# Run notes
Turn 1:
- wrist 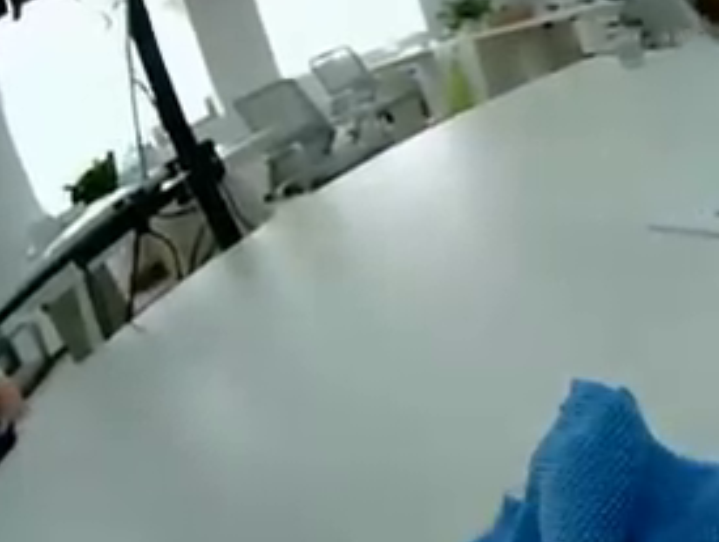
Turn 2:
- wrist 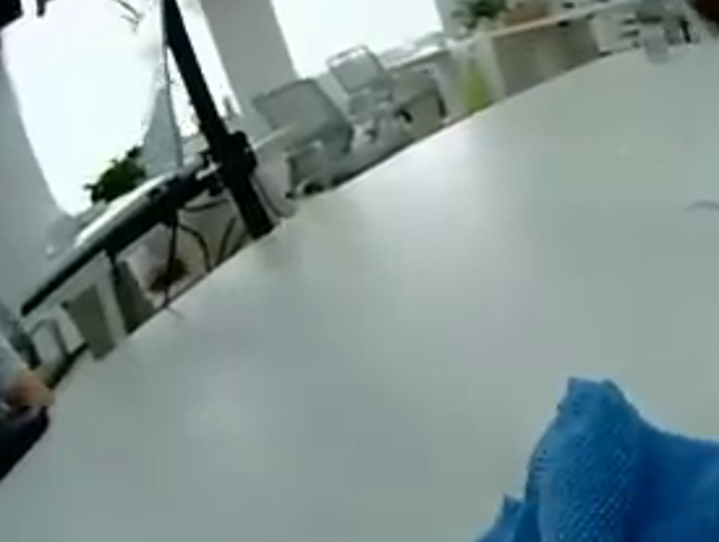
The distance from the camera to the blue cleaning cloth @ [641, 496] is 10.6 cm.
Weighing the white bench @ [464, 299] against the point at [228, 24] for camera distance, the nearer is the white bench @ [464, 299].
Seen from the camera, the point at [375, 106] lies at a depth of 364.4 cm.
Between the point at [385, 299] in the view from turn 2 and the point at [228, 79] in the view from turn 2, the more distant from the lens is the point at [228, 79] in the view from turn 2.
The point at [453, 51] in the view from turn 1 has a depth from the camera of 351.0 cm.
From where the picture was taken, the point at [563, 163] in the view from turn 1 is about 41.2 cm away.
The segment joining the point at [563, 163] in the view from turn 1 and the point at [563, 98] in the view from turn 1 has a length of 27.8 cm.
